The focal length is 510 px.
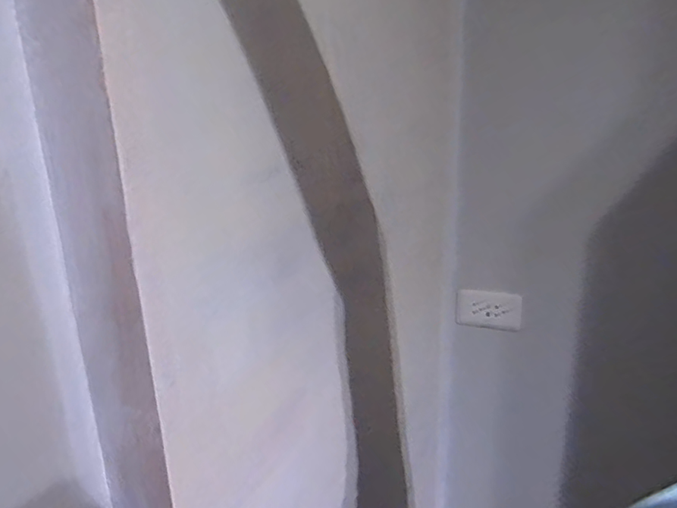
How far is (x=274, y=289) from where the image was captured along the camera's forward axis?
1.312 ft

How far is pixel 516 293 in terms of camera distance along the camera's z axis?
3.082 ft

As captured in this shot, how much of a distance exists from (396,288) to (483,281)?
0.551 feet

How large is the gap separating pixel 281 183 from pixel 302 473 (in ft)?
0.897

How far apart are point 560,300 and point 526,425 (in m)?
0.291

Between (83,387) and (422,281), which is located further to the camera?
(422,281)

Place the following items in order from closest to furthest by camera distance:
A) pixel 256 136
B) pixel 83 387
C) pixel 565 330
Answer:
pixel 83 387 → pixel 256 136 → pixel 565 330

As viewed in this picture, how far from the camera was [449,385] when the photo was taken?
105.7cm

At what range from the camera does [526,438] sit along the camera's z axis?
1026 mm

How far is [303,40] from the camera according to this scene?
40.2 centimetres

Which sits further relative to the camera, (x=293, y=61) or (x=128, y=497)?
(x=293, y=61)

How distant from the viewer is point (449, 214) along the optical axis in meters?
0.929

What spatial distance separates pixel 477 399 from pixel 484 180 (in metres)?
0.468

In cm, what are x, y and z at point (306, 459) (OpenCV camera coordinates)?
(-3.0, 19.4, 47.7)

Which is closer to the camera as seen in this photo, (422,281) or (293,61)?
(293,61)

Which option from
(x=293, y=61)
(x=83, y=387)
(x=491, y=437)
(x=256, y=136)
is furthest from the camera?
(x=491, y=437)

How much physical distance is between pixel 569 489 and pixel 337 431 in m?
0.712

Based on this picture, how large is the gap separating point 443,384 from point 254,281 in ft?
2.582

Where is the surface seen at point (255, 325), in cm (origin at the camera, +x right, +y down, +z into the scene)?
(-6.2, 5.3, 37.4)

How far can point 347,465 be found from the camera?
57.8 cm

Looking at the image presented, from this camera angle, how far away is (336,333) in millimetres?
512

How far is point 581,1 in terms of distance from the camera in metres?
0.597

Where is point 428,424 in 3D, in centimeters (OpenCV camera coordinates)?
(19.4, 36.8, 108.7)
